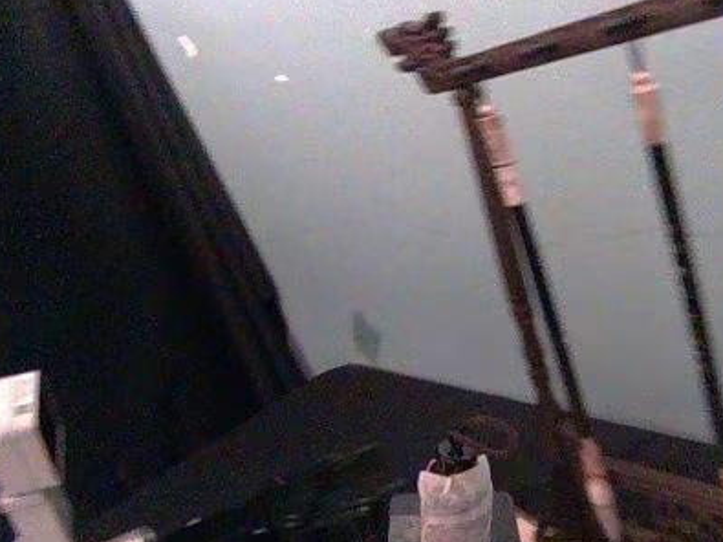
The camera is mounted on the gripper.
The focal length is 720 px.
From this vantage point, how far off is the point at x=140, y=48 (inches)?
Estimated at 38.5 inches.
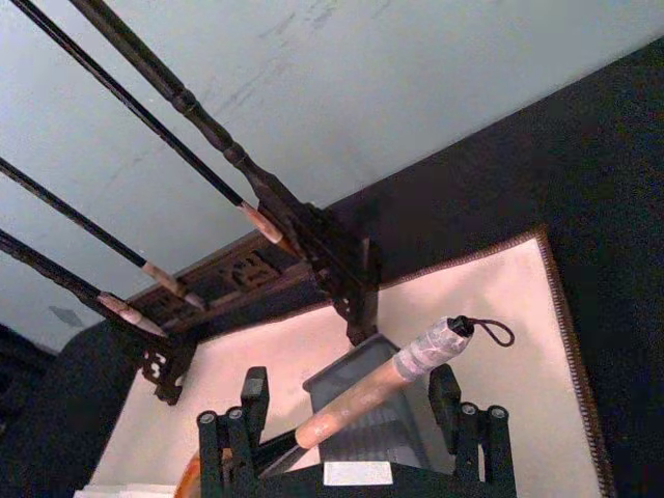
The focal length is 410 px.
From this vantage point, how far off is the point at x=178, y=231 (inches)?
Estimated at 22.5 inches.
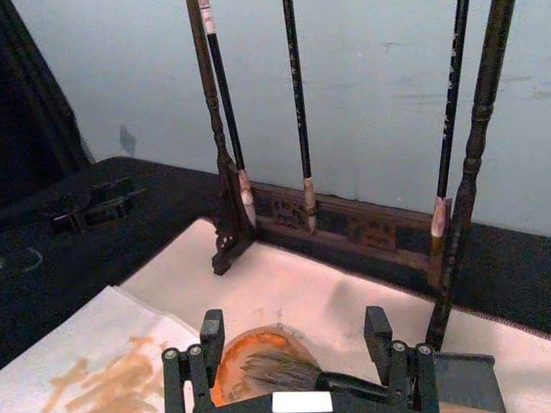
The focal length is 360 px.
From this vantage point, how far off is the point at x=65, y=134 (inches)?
Estimated at 35.1 inches.
